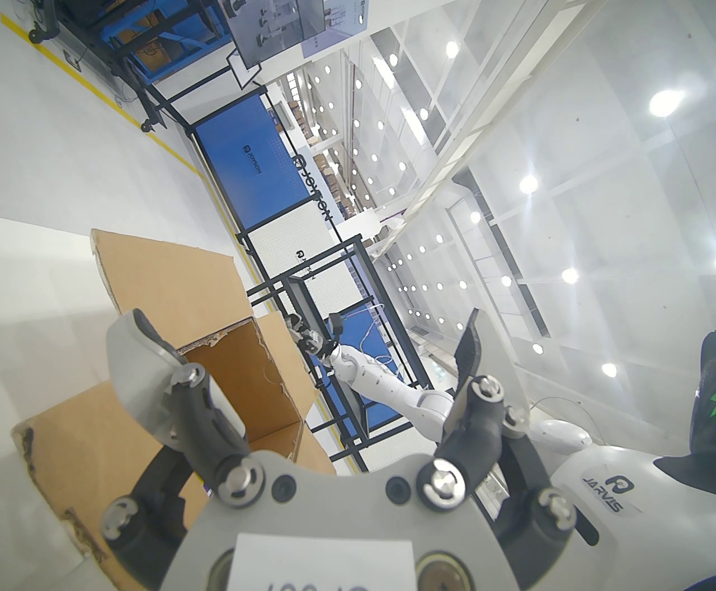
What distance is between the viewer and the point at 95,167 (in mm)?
1426

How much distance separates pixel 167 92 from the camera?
2675 millimetres

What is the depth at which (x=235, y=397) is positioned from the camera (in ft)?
1.624

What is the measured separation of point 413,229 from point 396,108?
2.748 m

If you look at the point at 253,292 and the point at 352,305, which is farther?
the point at 352,305

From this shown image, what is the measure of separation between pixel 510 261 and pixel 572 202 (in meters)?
1.477

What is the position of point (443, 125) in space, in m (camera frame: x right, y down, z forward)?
(1.830, -3.158, 4.702)

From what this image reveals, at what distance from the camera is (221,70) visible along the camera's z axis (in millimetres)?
2552

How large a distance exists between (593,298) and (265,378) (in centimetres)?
572.2

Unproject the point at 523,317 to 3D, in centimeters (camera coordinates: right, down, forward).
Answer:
(370.2, 33.8, 535.5)

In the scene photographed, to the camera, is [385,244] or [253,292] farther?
[385,244]

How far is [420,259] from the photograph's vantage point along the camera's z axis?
22.511 feet

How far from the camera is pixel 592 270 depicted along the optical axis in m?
4.132

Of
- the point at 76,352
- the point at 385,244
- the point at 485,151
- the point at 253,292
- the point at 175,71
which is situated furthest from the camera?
the point at 385,244

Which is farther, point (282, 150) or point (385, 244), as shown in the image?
point (385, 244)

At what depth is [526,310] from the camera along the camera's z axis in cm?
529.8

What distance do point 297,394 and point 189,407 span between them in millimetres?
485

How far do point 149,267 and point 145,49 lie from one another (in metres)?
3.368

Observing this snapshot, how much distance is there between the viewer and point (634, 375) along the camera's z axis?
4.031 m

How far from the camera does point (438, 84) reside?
4265 millimetres

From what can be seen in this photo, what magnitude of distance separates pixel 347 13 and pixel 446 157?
2.775m

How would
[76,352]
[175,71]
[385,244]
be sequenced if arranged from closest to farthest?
[76,352]
[175,71]
[385,244]

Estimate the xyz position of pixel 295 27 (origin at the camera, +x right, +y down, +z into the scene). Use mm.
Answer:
(-407, -2356, 2166)
